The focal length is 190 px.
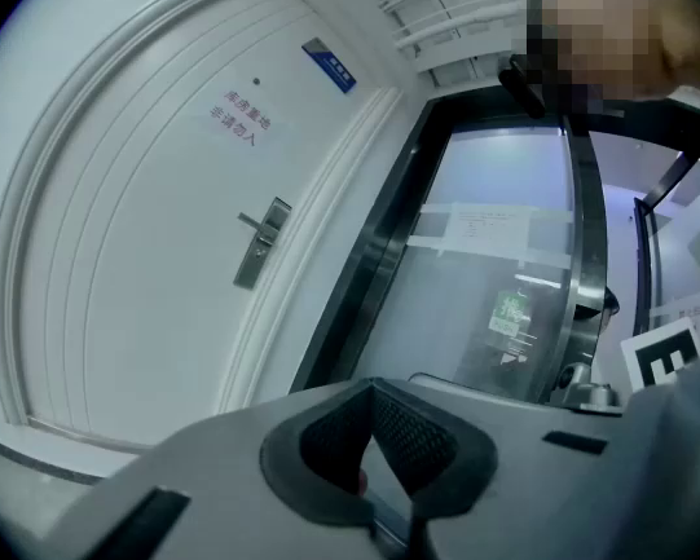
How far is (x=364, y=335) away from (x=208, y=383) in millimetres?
639

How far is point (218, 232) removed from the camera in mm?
569

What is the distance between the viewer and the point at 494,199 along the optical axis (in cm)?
67.7

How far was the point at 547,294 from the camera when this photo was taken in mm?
469

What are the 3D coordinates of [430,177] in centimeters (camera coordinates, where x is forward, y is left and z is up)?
(91.0, -41.2, 54.2)

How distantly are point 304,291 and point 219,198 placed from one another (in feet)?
1.462

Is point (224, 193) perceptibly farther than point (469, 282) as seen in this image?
No

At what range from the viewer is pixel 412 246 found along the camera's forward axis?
83.4cm

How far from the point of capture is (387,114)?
834 mm

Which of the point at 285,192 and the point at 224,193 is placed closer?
the point at 224,193

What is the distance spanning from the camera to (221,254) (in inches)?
23.14

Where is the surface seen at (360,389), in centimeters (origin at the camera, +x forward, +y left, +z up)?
(9.1, -0.5, -5.6)

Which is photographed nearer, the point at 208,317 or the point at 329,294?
the point at 208,317

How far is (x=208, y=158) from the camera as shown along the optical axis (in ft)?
1.645

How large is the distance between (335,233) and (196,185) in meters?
0.530

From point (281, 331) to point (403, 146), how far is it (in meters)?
1.133

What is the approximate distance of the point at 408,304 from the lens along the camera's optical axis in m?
0.753

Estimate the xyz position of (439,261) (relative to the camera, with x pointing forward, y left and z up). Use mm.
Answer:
(739, -360, 76)

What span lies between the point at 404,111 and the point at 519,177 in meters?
0.754

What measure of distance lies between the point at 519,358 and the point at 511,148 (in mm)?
995

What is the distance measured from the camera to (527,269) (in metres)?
0.533
